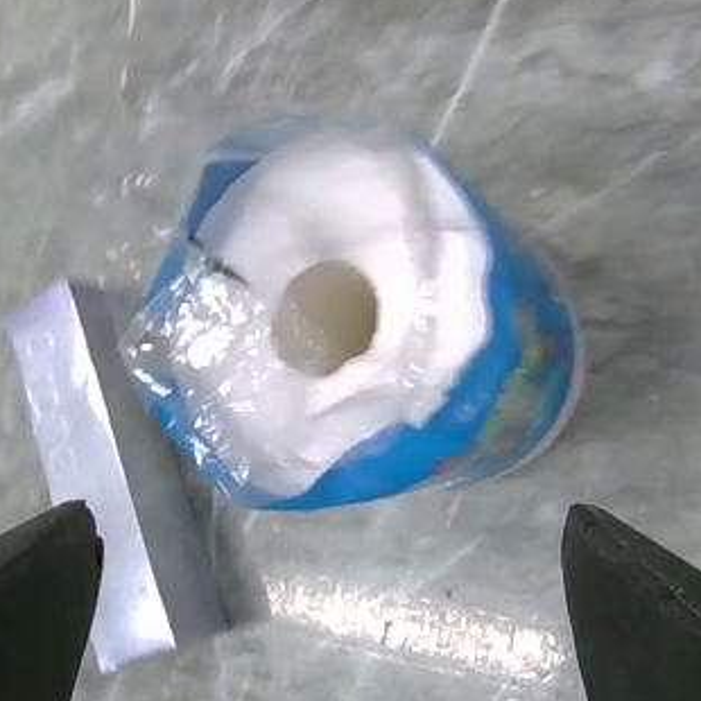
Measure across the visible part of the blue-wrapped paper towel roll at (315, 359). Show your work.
Physical size ≈ 10.9 cm
Endpoints: (201, 470), (481, 200)
Size in the image = √((481 - 201)² + (470 - 200)²) = 389 px
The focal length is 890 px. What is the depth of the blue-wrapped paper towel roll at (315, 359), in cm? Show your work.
Distance = focal length · physical size / size in the image = 890 · 10.9 / 389 = 24.9 cm
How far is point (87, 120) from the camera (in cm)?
44.0
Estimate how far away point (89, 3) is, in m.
0.44
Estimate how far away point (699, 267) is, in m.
0.31
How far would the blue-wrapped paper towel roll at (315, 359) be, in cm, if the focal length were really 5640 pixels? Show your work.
Distance = focal length · physical size / size in the image = 5640 · 10.9 / 389 = 158.0 cm
